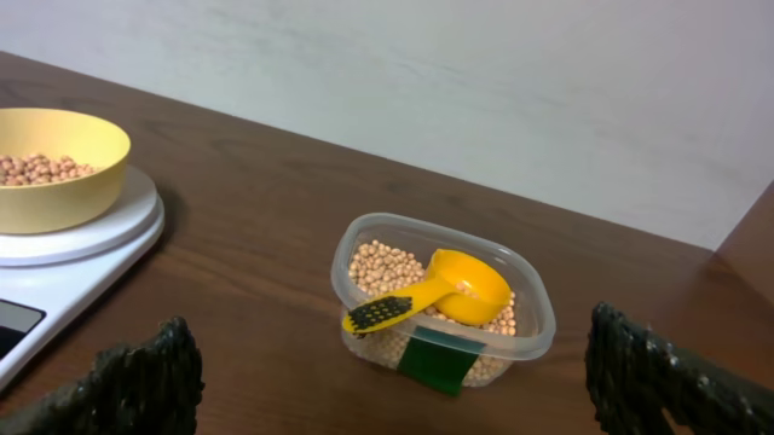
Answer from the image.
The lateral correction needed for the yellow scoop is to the right.
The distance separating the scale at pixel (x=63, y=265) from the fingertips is 274 millimeters.
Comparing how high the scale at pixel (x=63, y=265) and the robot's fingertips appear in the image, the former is higher.
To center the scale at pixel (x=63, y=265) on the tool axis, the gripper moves 218 millimeters to the left and 69 millimeters down.
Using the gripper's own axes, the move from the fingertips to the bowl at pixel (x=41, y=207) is 214 millimeters to the left, 25 millimeters down and 150 millimeters forward.
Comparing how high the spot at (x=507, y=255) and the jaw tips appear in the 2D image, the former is higher.
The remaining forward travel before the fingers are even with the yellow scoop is 151 millimeters.
